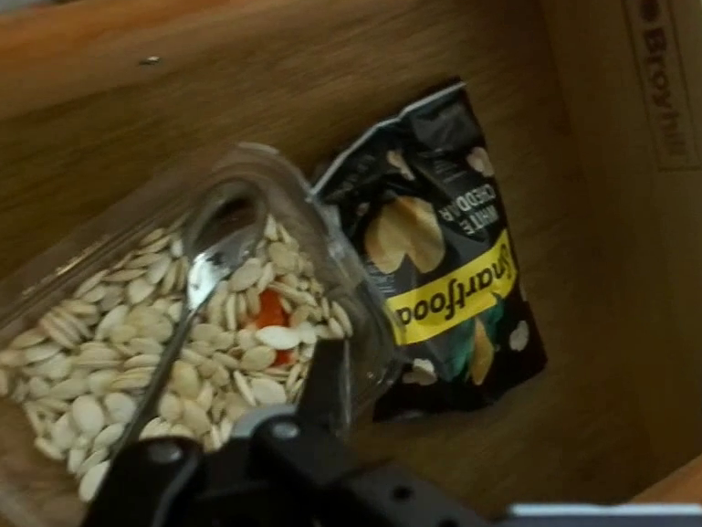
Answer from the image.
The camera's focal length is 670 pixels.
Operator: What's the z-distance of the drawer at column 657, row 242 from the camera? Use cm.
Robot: about 38.3cm
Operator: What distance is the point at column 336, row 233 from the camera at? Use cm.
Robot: about 33.4cm
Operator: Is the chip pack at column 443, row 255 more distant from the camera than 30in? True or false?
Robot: false
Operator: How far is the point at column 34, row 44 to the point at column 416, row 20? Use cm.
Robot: about 22.6cm
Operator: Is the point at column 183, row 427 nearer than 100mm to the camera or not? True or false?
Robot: false
